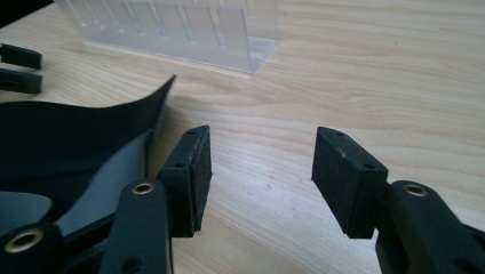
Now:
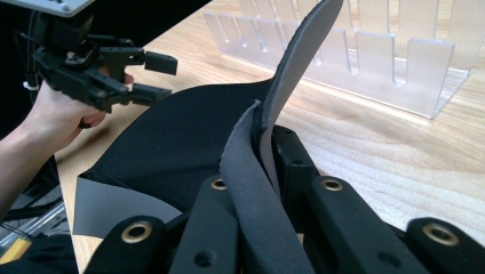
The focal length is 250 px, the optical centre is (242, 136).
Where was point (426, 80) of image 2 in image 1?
[237, 41]
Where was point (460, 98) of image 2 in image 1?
[270, 59]
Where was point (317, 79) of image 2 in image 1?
[170, 54]
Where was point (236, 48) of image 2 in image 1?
[94, 32]
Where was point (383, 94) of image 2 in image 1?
[218, 58]
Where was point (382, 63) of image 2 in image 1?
[208, 31]
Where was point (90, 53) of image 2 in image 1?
out of view
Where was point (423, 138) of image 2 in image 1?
[245, 87]
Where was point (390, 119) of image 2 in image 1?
[224, 77]
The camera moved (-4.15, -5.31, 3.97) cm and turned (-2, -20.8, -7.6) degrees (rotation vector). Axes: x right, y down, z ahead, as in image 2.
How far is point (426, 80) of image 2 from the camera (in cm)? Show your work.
Match in image 1: (237, 41)
Lens distortion: small
Without the rotation = (237, 41) rotated by (2, 20.8, 7.6) degrees = (347, 30)
Shift in x = 347 − 426 = -79 px
Pixels from centre = 347 − 242 = 105 px
Depth = (focal length × move right − pixels from centre × move ahead) ÷ shift = (250 × (-4.15) − 105 × 3.97) ÷ (-79) = (-1037.5 − 416.85) ÷ (-79) = -1454.35 ÷ (-79) = 18.4 cm
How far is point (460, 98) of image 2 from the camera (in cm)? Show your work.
Match in image 1: (270, 59)
Lens distortion: small
Without the rotation = (270, 59) rotated by (2, 20.8, 7.6) degrees = (384, 50)
Shift in x = 384 − 460 = -76 px
Pixels from centre = 384 − 242 = 142 px
Depth = (focal length × move right − pixels from centre × move ahead) ÷ shift = (250 × (-4.15) − 142 × 3.97) ÷ (-76) = (-1037.5 − 563.74) ÷ (-76) = -1601.24 ÷ (-76) = 21.1 cm
